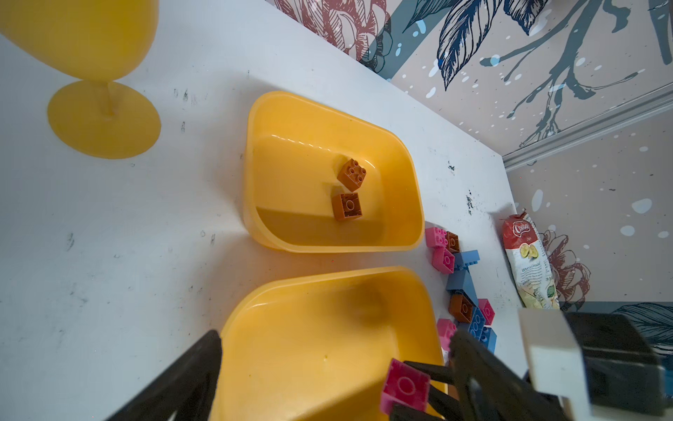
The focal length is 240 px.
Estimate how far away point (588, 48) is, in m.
0.483
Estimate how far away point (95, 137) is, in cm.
20.4
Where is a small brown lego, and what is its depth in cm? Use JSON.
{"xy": [351, 174], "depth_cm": 33.3}
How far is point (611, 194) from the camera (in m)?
0.607
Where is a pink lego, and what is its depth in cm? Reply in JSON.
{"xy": [442, 258], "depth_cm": 40.9}
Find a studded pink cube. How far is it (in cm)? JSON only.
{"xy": [407, 382], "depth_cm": 18.4}
